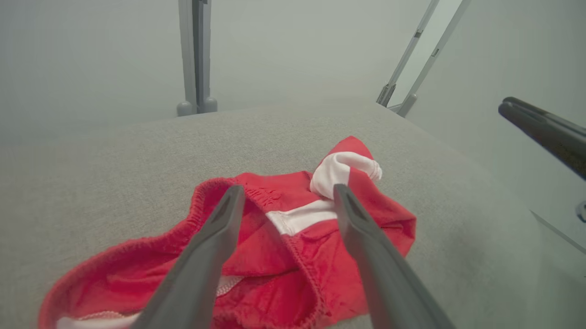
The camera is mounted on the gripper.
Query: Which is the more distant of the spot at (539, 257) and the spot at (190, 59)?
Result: spot at (190, 59)
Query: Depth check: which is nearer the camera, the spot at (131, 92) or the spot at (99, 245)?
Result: spot at (99, 245)
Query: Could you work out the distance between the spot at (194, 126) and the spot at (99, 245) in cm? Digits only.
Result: 20.6
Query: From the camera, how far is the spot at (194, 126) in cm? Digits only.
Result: 33.5
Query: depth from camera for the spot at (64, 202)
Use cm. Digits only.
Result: 19.6
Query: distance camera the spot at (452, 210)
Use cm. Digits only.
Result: 32.6
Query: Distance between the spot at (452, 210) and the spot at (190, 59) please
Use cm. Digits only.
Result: 63.9
